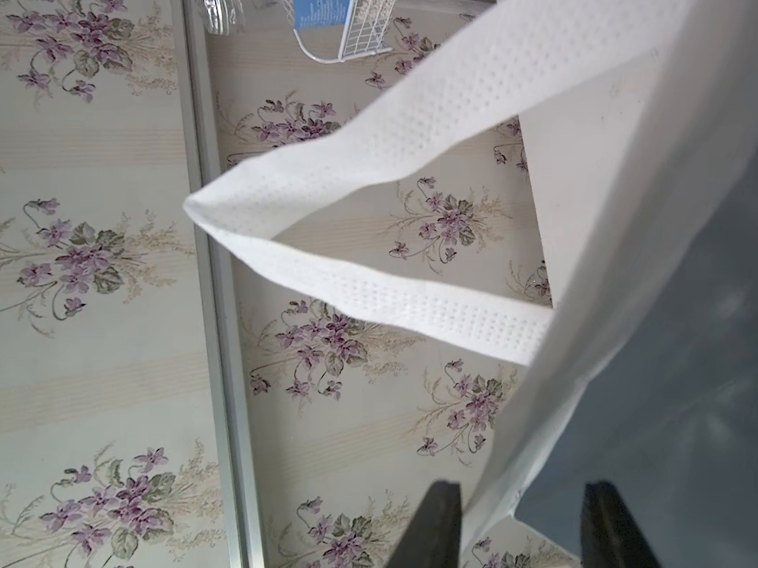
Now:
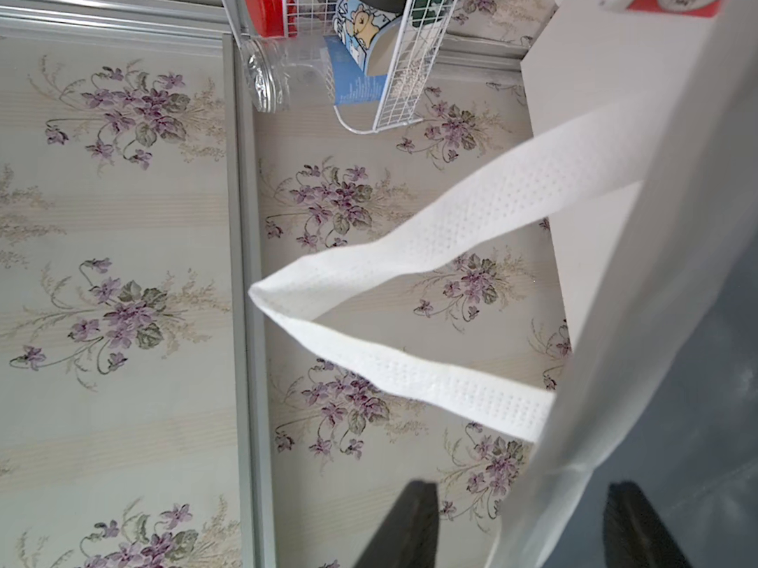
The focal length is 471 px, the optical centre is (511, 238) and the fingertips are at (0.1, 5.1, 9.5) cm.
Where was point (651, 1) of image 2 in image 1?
out of view
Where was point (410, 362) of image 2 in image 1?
[381, 281]
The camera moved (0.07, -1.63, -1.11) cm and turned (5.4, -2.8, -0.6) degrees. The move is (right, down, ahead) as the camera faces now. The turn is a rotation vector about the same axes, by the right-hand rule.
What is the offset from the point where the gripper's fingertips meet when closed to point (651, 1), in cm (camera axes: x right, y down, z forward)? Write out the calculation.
Match in image 1: out of view, so can't triangulate
Depth ≈ 13.2 cm
Right of the camera ≈ 3.9 cm
Down from the camera ≈ -6.2 cm
Offset = (right, down, depth) - fingertips = (3.9, -6.2, 13.2) - (0.1, 5.1, 9.5) = (3.8, -11.3, 3.7) cm
Is that point where the fingertips would close? no
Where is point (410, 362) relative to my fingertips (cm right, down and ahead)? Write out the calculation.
Match in image 1: (381, 281)
Lens distortion: small, but non-square pixels can throw off triangulation
Depth ≈ 12.2 cm
Right of the camera ≈ -2.6 cm
Down from the camera ≈ 3.0 cm
Offset = (right, down, depth) - fingertips = (-2.6, 3.0, 12.2) - (0.1, 5.1, 9.5) = (-2.7, -2.1, 2.7) cm
Is that point where the fingertips would close? no
